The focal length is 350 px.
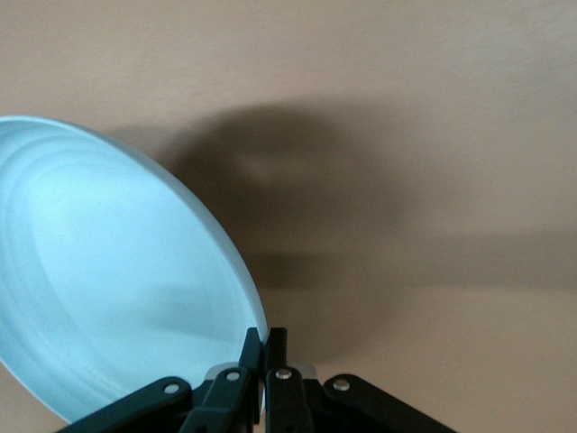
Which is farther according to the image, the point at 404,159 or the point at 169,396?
the point at 404,159

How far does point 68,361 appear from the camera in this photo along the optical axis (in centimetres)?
21.5

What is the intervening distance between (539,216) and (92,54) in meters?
0.308

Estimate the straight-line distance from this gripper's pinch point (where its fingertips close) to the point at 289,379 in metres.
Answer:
0.051

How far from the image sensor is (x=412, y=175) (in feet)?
0.694

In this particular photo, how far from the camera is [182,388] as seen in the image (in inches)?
4.30

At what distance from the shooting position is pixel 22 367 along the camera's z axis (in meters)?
0.208

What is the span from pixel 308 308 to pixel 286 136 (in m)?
0.126

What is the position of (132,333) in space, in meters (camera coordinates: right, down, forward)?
(-0.095, 0.069, 0.207)

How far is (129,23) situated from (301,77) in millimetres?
124

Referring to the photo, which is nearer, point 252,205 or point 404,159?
point 404,159

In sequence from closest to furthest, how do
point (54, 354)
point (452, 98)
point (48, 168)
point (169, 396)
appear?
point (169, 396), point (48, 168), point (452, 98), point (54, 354)

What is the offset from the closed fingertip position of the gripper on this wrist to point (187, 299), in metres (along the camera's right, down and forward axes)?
(-0.044, -0.017, 0.021)

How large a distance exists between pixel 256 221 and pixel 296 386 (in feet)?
0.491

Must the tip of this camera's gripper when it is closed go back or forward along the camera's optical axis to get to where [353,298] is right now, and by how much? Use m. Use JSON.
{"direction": "forward", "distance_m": 0.084}

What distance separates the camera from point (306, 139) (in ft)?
0.726

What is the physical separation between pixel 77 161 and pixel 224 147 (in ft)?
0.314

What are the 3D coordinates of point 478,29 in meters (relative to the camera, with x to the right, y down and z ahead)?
(0.097, -0.098, 0.179)

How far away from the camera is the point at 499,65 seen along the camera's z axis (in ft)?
0.594

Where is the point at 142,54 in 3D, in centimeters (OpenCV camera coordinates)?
(-10.0, -11.1, 23.5)

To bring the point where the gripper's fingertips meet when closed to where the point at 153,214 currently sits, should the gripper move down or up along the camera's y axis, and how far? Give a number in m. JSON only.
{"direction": "up", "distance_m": 0.062}

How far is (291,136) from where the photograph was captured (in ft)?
0.732

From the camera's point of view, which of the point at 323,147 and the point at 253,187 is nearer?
the point at 323,147

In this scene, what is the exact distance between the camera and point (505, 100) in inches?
7.30

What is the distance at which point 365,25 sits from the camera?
7.59 inches

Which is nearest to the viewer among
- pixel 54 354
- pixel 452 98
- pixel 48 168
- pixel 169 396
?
pixel 169 396

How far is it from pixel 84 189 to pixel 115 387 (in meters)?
0.124
